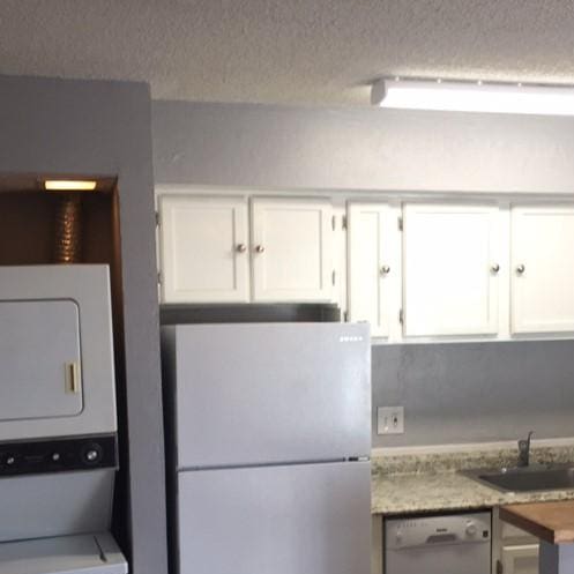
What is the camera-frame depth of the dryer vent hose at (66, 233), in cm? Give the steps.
Edge pixels: (68, 193), (67, 264)
Physical size across the view ≈ 25.9 cm
Size in pixels = √((68 - 67)² + (264 - 193)²) = 71 px
Focal length ≈ 970 px
Distance from the camera = focal length × physical size / size in pixels = 970 × 25.9 / 71 = 353.8 cm
